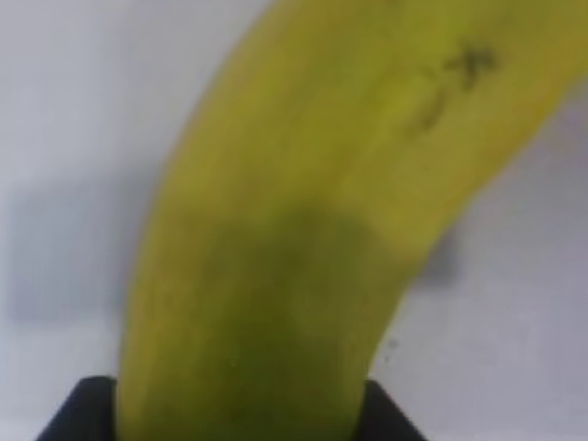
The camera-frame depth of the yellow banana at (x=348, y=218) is 4 inches.
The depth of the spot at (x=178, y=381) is 4 inches.
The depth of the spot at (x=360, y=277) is 4 inches.
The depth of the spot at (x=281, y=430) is 4 inches.
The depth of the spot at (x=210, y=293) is 4 inches.
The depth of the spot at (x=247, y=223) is 4 inches.
